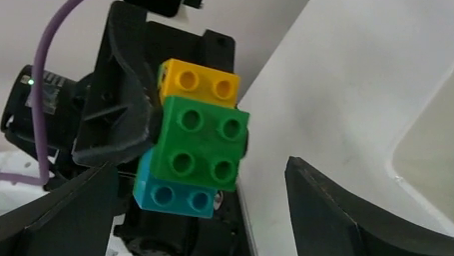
Q: If the picture were flipped upside down, would the yellow brick at <181, 78> be below the green brick at <201, 147>?
A: yes
Q: Scanning the photo from top to bottom, which of the yellow brick at <181, 78> or the green brick at <201, 147> would you reach first?
A: the yellow brick
